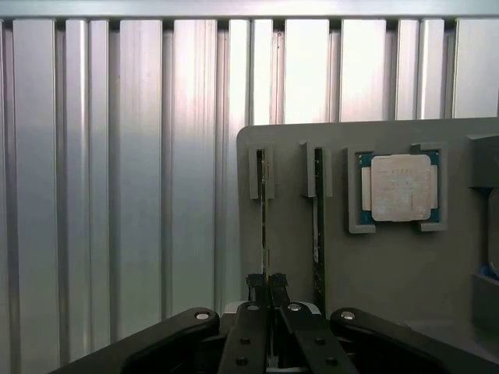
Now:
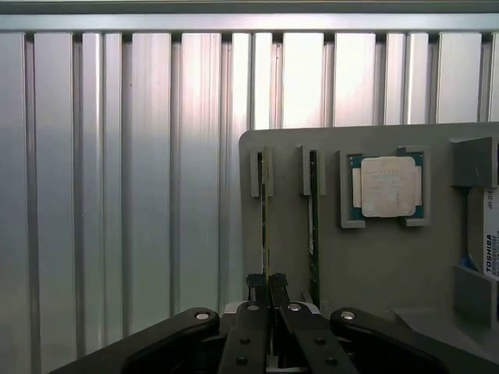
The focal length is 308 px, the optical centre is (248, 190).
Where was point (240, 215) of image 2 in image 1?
[238, 219]
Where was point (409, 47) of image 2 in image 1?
[423, 35]
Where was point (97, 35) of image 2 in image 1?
[82, 22]
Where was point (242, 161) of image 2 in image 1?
[240, 160]
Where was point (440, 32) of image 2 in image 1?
[457, 18]
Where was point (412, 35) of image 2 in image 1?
[427, 21]
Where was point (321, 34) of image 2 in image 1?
[326, 21]
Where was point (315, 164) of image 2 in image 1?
[320, 163]
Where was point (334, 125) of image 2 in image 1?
[341, 120]
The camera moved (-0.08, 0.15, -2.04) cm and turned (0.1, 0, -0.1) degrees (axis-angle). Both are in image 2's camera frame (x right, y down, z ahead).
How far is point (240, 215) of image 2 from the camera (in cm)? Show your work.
Same point in image 1: (238, 219)
Lens distortion: small
With the camera's turn undone = (238, 219) rotated by (-0.1, 0, 0.1) degrees = (238, 220)
Shift in y = 220 - 215 = 5 px, too small to triangulate
Depth by eye ≈ 24.3 cm
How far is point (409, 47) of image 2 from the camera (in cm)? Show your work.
Same point in image 1: (423, 35)
Lens distortion: small
With the camera's turn undone = (423, 35) rotated by (-0.1, 0, 0.1) degrees = (423, 36)
Shift in x = 423 - 409 = 14 px
Pixels from centre = 423 - 248 = 175 px
Depth = (focal length · move right - pixels from centre · move ahead) / shift = (308 · (-0.08) - 175 · (-2.04)) / 14 = (-24.64 - (-357)) / 14 = 332.36 / 14 = 23.7 cm
